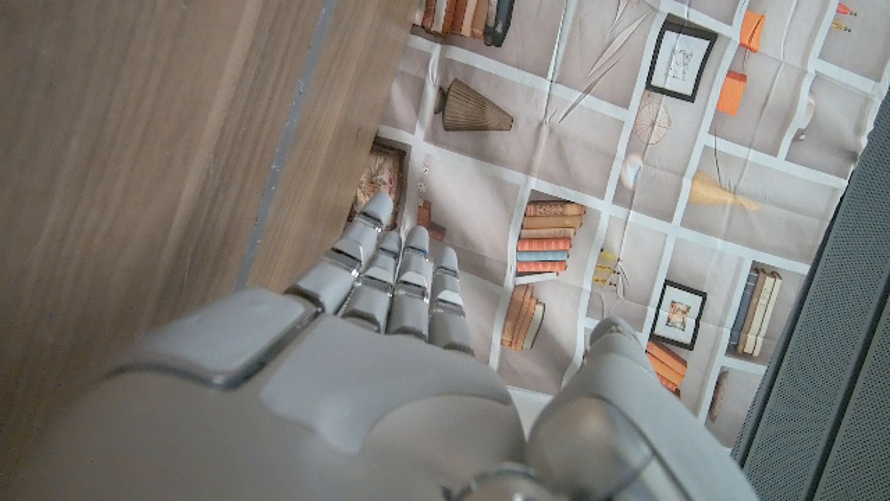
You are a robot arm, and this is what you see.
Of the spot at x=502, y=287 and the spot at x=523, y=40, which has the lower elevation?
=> the spot at x=523, y=40
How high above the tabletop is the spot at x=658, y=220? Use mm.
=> 520 mm
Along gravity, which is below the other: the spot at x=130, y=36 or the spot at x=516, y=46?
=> the spot at x=130, y=36
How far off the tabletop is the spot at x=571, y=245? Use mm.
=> 383 mm
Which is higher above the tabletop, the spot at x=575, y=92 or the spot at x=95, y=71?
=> the spot at x=575, y=92
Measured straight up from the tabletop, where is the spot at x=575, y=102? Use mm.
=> 296 mm
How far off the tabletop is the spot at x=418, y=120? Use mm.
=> 56 mm
